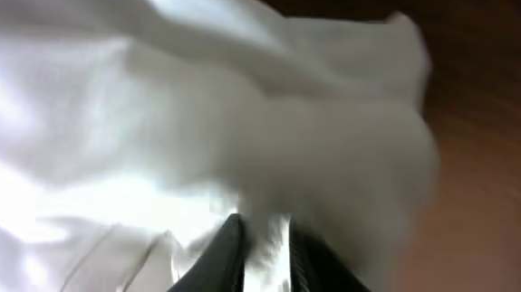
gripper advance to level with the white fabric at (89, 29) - 35 mm
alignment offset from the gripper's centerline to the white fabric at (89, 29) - left: 62 mm / up: 60 mm
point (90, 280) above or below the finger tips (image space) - below
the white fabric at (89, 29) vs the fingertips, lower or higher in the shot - higher
